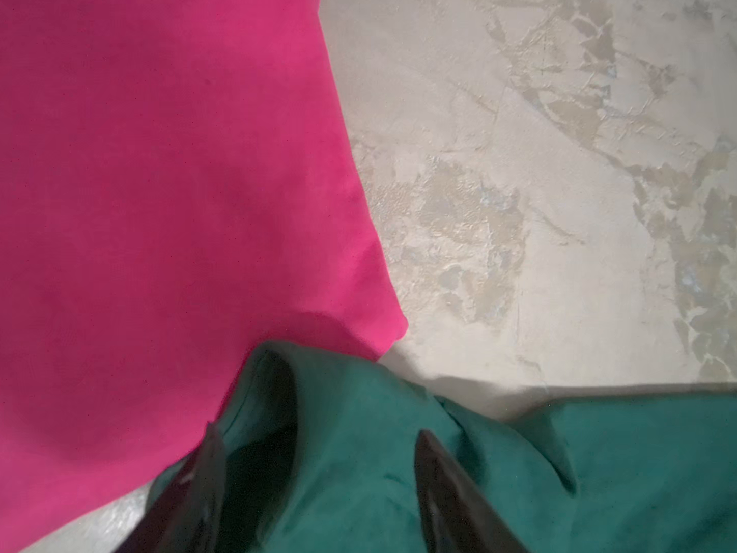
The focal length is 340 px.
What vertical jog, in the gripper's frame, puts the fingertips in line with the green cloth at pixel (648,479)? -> down: 5.2 inches
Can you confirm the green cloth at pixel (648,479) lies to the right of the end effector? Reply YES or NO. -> YES
